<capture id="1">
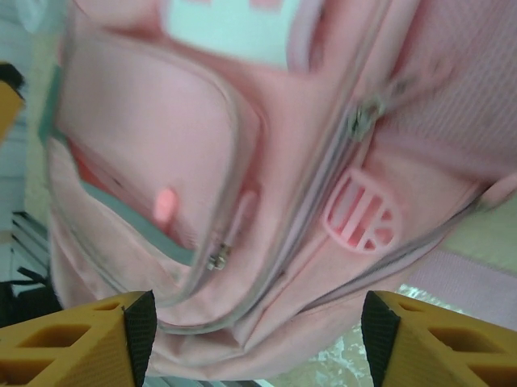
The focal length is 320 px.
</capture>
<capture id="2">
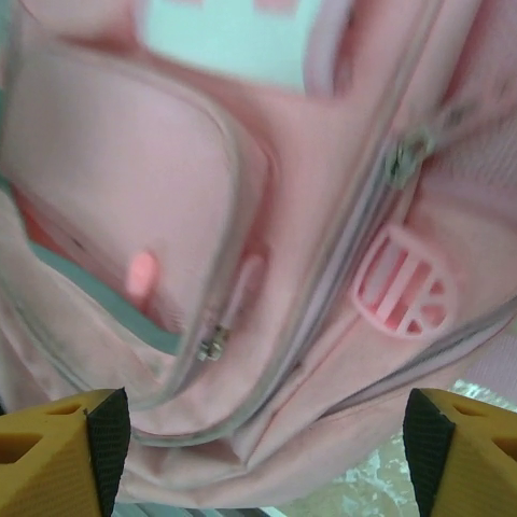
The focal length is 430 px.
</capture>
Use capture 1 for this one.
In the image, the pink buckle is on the right.
